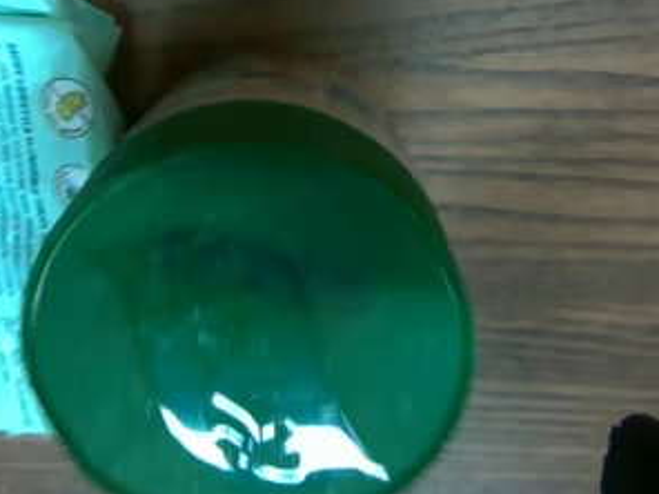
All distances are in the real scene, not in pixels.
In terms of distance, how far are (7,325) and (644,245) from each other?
0.160 meters

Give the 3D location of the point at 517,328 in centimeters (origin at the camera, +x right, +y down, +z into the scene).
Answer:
(5.0, 2.1, 20.0)

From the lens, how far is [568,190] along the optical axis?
185mm

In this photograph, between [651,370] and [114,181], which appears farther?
[651,370]

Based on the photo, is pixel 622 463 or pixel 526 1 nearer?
pixel 622 463

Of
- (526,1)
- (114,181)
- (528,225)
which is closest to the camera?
(114,181)

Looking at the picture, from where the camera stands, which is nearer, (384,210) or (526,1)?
(384,210)

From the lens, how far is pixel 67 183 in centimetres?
15.2

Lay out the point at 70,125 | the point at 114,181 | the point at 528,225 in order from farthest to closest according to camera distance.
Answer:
the point at 528,225
the point at 70,125
the point at 114,181

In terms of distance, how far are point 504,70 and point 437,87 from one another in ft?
0.053

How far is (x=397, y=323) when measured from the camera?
10.4 cm

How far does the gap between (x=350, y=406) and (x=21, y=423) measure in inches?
4.64

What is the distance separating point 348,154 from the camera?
0.321 ft

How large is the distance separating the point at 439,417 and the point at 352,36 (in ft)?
0.312

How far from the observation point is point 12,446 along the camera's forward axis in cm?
21.1

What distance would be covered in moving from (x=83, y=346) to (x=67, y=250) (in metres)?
0.015

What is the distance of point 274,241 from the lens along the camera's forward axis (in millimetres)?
98

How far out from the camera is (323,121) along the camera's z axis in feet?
0.347

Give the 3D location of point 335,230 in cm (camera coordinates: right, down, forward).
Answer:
(0.1, -0.2, 9.8)

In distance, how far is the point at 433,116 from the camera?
17.7 cm

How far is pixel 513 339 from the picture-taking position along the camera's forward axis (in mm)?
202

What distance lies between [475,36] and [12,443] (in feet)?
0.564

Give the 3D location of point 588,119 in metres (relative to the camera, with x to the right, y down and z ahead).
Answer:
(0.062, -0.031, 0.178)
